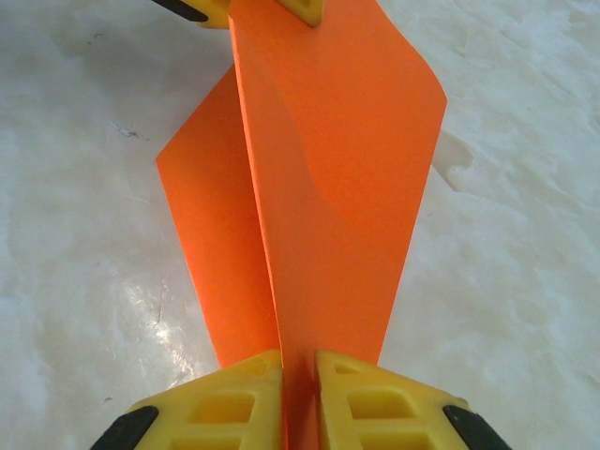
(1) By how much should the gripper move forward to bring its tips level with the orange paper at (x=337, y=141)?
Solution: roughly 0.053 m
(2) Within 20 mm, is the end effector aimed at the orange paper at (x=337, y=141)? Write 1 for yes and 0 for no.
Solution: 0
